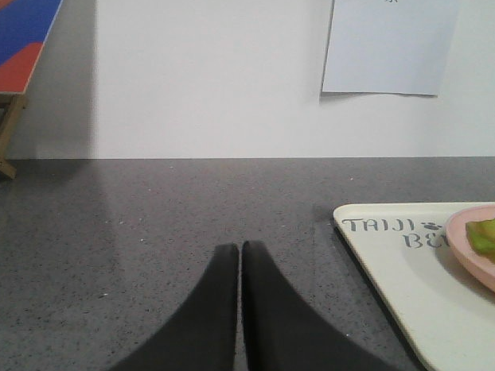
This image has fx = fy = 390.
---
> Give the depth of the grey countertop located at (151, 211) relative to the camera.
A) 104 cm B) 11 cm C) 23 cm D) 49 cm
D
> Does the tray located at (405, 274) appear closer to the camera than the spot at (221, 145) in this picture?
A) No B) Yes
B
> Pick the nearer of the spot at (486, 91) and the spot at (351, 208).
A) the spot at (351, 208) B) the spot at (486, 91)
A
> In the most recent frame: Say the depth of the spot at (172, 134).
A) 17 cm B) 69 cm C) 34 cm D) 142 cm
B
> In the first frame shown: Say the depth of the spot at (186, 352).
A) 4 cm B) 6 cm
B
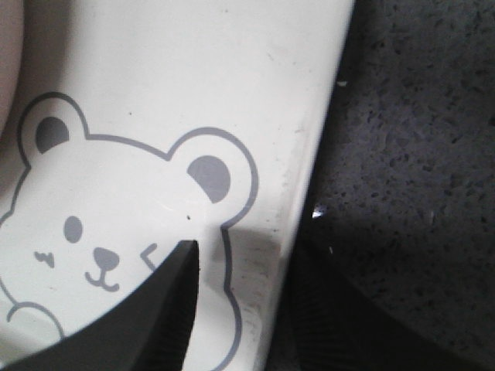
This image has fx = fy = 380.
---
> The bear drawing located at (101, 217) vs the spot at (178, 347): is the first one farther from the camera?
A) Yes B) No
A
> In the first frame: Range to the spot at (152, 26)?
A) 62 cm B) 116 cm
A
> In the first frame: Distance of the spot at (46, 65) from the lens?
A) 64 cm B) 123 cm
A
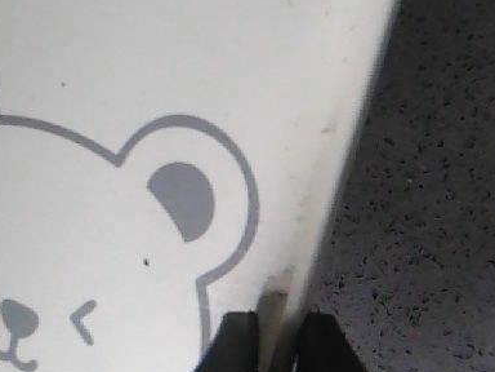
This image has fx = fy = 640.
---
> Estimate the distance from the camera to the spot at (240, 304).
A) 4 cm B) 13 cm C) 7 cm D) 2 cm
B
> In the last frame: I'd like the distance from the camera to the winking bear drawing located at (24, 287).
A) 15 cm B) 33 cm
A
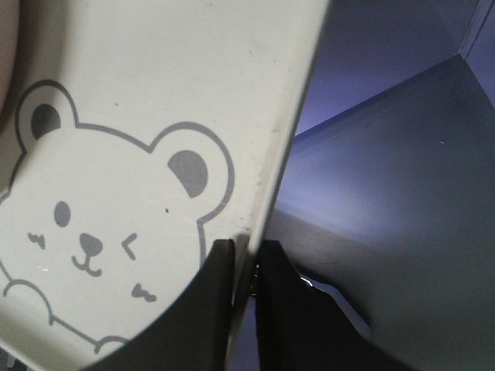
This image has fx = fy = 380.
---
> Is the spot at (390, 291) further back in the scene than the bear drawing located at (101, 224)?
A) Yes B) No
A
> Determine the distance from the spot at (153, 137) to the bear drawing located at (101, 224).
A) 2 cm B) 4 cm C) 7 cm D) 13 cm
B
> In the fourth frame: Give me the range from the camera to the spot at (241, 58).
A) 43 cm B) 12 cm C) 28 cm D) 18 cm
B
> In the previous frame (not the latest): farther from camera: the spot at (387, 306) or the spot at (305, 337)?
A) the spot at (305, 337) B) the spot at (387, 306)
B
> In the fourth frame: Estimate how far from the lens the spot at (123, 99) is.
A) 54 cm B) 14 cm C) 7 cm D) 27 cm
B
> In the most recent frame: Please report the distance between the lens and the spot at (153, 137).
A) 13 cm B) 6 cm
A
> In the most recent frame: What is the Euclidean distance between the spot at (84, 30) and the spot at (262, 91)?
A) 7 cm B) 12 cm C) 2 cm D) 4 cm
A
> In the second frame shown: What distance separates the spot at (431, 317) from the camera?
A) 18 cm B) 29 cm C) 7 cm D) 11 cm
D
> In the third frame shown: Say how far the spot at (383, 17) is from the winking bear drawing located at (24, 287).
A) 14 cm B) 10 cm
B
